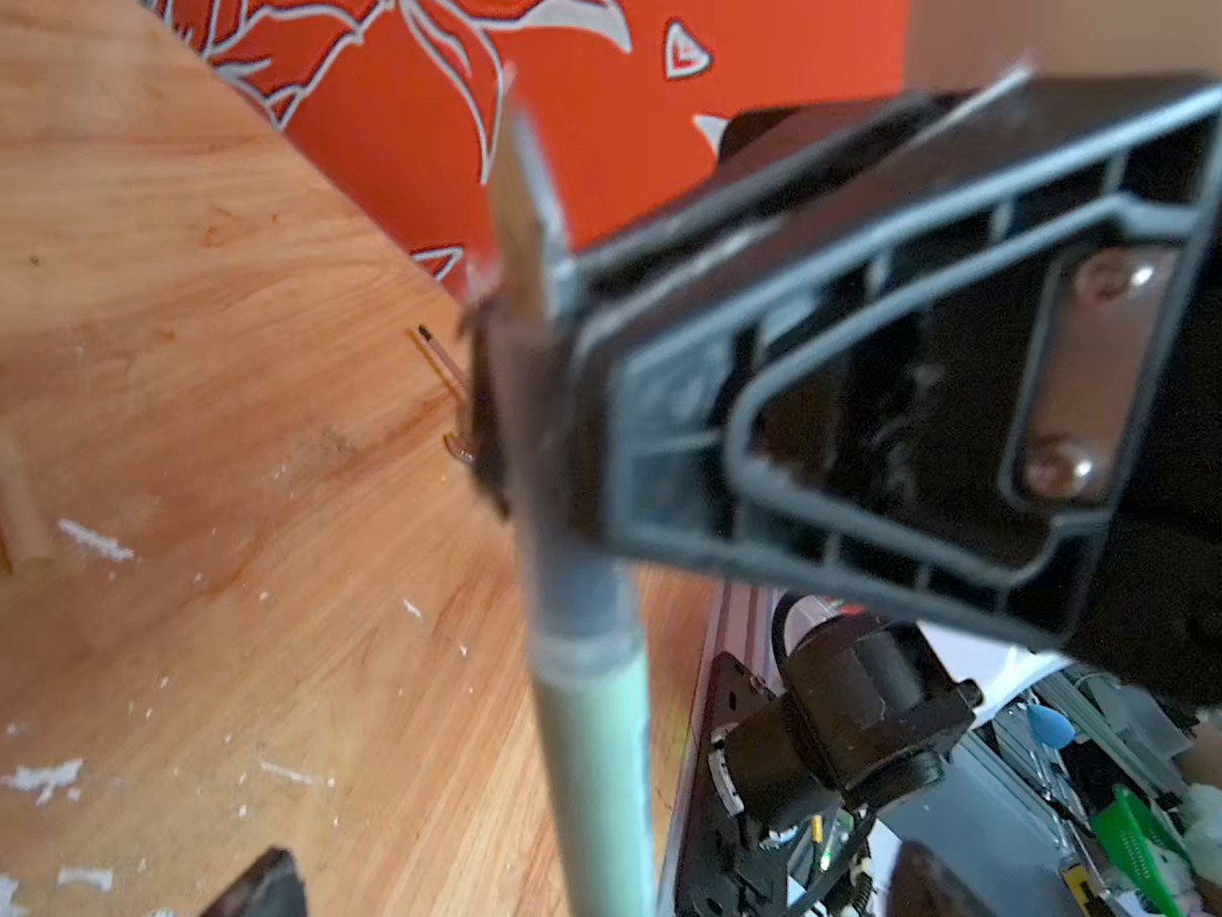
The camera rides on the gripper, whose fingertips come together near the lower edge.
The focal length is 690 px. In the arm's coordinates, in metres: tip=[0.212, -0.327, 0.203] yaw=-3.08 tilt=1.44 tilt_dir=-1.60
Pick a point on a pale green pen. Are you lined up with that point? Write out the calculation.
Pale green pen: at (590, 749)
Spot straight below the gripper: below the picture
Gap right in the picture ≈ -0.023 m
Gap up in the picture ≈ -0.008 m, after correcting for the viewing angle (in raw pixels, the point is above the landing spot)
Picture right, in the arm's axes = (cos(yaw), sin(yaw)) = (cos(-3.08), sin(-3.08)) = (-0.998, -0.062)
Picture up, in the arm's axes = (-sin(yaw), cos(yaw)) = (0.062, -0.998)
Move = gap right · picture right + gap up · picture up = -0.023 · (-0.998, -0.062) + (-0.008) · (0.062, -0.998) = (0.022, 0.009) m
New position = tip + move = (0.212, -0.327) + (0.022, 0.009) = (0.234, -0.318) m
Distance to move = √(0.022² + 0.009²) = 0.024 m
Lined up (within 0.02 m)? 0.024 ≥ 0.02, so no
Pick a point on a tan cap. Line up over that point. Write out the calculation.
Tan cap: at (15, 516)
Spot straight below the gripper: below the picture
Gap right in the picture ≈ -0.137 m
Gap up in the picture ≈ 0.164 m
Picture right, in the arm's axes = (cos(yaw), sin(yaw)) = (cos(-3.08), sin(-3.08)) = (-0.998, -0.062)
Picture up, in the arm's axes = (-sin(yaw), cos(yaw)) = (0.062, -0.998)
Move = gap right · picture right + gap up · picture up = -0.137 · (-0.998, -0.062) + 0.164 · (0.062, -0.998) = (0.147, -0.155) m
New position = tip + move = (0.212, -0.327) + (0.147, -0.155) = (0.359, -0.482) m
Distance to move = √(0.147² + (-0.155)²) = 0.214 m
Already lined up (within 0.02 m)? 0.214 ≥ 0.02, so no
